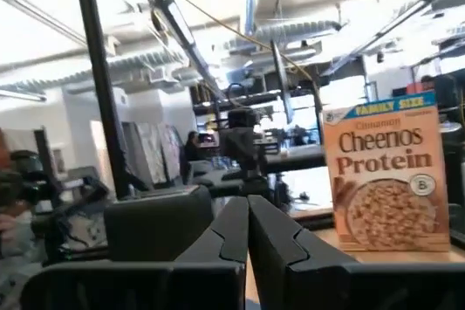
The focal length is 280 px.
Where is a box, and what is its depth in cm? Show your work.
Location: (383, 142)
Endpoints: (377, 101), (396, 250)
Span in the image = sqrt((396 - 377)**2 + (250 - 101)**2) = 150 px
True span ~ 30.0 cm
Depth = focal length * true span / span in the image = 280 * 30.0 / 150 = 56.0 cm
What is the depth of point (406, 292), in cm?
3.6
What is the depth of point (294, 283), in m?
0.059
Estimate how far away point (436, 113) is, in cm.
51.2
